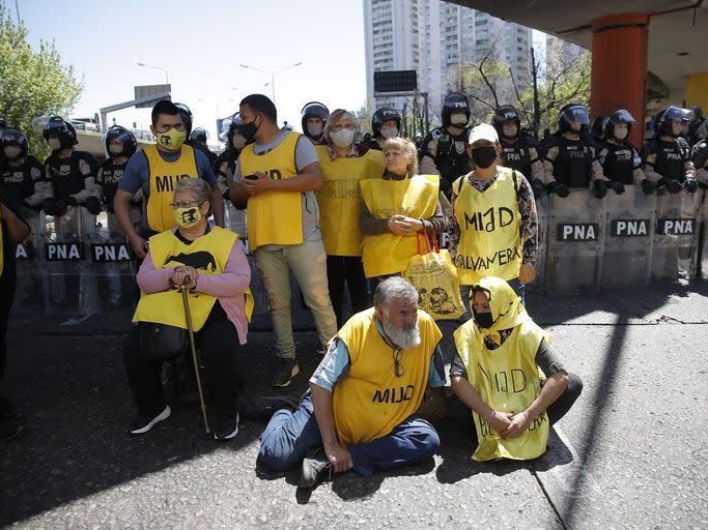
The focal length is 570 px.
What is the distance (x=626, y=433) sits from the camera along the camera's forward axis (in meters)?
3.35

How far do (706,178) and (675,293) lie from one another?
1.53m

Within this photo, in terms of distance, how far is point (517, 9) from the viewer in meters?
11.3

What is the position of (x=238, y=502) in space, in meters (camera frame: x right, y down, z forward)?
(-0.56, 1.15, 2.80)

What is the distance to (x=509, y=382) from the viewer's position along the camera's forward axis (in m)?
3.18

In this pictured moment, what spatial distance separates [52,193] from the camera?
6453mm

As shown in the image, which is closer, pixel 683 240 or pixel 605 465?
pixel 605 465

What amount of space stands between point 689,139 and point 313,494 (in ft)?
33.3

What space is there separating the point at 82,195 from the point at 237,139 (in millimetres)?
2294

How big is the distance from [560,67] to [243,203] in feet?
94.6

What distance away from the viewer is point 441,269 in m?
3.87

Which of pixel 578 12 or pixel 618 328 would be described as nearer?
pixel 618 328

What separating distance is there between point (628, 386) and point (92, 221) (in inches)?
210

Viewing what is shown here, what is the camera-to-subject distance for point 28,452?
332 cm

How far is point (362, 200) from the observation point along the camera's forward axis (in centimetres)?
421

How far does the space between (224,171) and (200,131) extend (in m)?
2.83

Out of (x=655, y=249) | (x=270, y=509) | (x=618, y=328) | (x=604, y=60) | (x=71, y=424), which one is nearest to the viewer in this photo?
(x=270, y=509)

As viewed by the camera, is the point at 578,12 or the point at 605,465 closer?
the point at 605,465

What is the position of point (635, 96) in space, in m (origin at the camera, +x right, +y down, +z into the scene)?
(5.14, -3.07, 10.38)

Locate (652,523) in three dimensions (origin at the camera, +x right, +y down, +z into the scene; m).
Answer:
(1.32, 1.15, 2.53)

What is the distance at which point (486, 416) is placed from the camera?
303 centimetres

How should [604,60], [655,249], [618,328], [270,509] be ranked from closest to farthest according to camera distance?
[270,509] → [618,328] → [655,249] → [604,60]

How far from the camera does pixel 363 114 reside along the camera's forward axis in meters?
58.5
